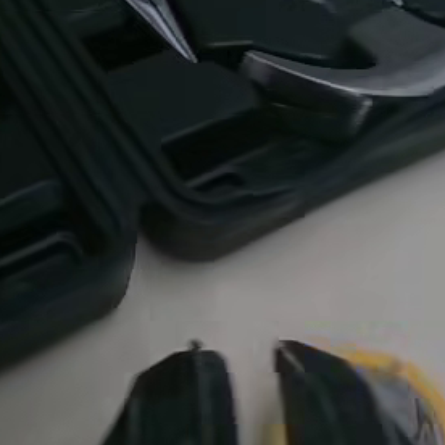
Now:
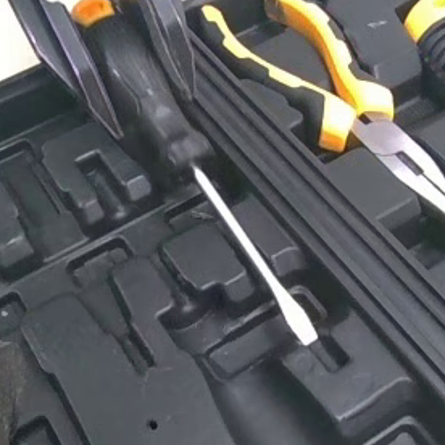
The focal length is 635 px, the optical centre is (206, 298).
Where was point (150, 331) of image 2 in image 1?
out of view
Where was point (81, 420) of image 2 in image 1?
out of view
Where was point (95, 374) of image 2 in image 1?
out of view
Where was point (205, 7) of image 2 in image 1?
out of view
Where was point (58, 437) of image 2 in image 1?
out of view
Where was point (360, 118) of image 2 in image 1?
out of view
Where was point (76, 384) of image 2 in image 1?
out of view
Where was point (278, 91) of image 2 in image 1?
out of view
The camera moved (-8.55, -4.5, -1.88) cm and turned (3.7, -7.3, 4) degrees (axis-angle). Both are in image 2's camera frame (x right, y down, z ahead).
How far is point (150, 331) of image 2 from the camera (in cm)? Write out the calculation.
Same point in image 1: out of view, so can't triangulate
Depth ≈ 21.5 cm
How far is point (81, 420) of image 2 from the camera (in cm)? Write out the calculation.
Same point in image 1: out of view, so can't triangulate
Depth ≈ 19.7 cm
